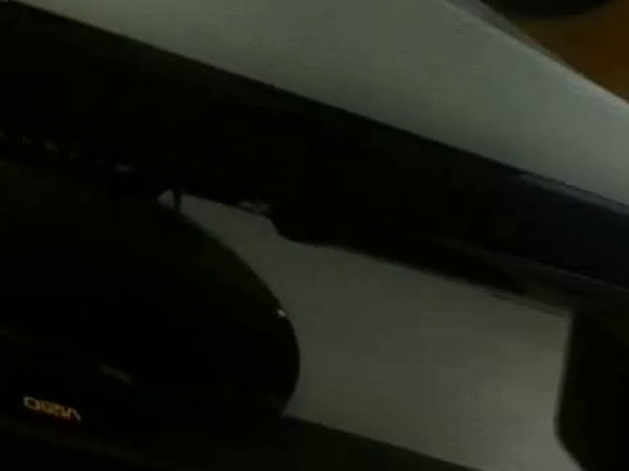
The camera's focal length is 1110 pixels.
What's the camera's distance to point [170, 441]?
approx. 62.6 cm
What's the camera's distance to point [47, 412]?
approx. 57.9 cm
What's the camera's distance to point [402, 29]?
approx. 65.1 cm
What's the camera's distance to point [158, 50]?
approx. 58.7 cm
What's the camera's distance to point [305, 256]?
approx. 71.5 cm
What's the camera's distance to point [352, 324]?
approx. 76.0 cm
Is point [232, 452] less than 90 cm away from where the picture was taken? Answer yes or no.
yes
